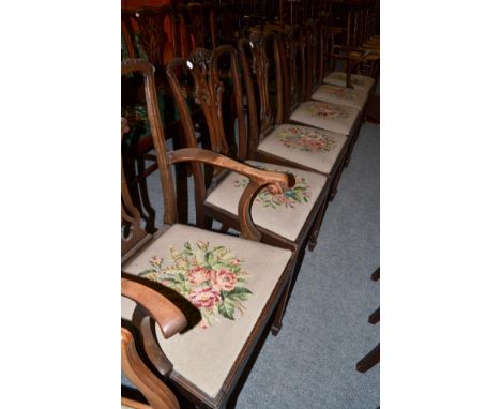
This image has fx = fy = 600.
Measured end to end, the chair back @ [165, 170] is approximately 50 centimeters.
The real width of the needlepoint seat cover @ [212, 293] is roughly 43 centimeters.
